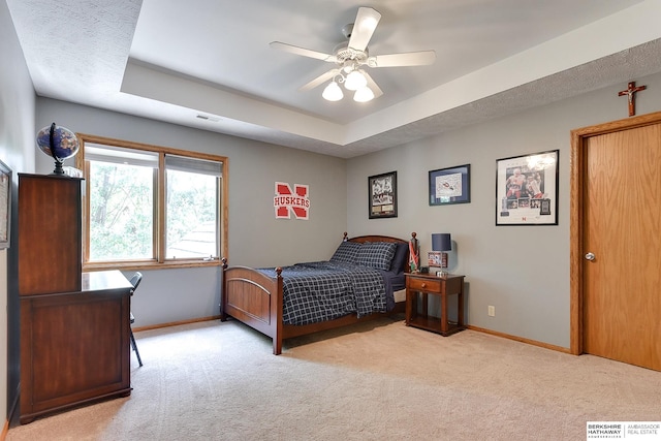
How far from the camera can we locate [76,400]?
208cm

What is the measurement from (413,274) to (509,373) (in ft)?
4.90

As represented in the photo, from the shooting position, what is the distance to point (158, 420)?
1.97m

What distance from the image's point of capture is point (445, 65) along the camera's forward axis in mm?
3008

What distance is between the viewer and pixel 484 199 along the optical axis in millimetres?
3703

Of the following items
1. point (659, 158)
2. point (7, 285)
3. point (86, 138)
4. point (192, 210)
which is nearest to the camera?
point (7, 285)

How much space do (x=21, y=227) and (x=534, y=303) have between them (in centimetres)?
410

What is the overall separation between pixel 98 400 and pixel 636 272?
13.4 ft

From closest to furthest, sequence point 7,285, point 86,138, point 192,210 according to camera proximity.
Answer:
point 7,285 < point 86,138 < point 192,210

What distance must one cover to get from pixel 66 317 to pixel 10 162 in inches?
39.3

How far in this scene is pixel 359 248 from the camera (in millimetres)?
4703

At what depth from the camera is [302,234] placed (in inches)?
197

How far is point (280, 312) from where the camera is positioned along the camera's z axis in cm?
300

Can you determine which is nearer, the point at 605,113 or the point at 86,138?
the point at 605,113

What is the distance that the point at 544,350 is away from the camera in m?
3.09

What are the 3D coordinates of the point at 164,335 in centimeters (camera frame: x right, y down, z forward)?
(-174, 120, 352)

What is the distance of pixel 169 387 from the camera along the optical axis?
2375 mm

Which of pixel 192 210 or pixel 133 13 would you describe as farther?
pixel 192 210

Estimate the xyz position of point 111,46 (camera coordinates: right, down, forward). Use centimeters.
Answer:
(-149, -118, 229)

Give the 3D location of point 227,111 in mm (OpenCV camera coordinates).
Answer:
(-1108, -1181, 3619)

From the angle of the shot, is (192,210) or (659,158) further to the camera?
(192,210)

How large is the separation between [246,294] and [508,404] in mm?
2520

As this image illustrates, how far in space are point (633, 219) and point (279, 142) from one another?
12.5ft
